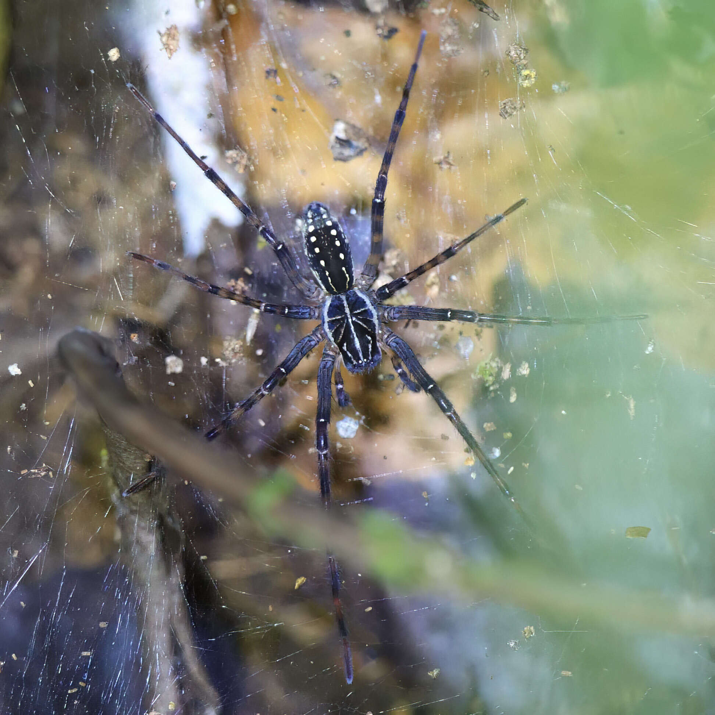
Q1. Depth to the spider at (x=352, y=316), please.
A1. Roughly 5.0 cm

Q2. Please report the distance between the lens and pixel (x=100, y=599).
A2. Roughly 5.1 cm

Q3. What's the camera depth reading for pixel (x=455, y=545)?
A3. Roughly 5.7 cm

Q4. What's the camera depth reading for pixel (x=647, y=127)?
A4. Roughly 5.4 cm

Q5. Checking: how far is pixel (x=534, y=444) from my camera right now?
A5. Roughly 5.5 cm

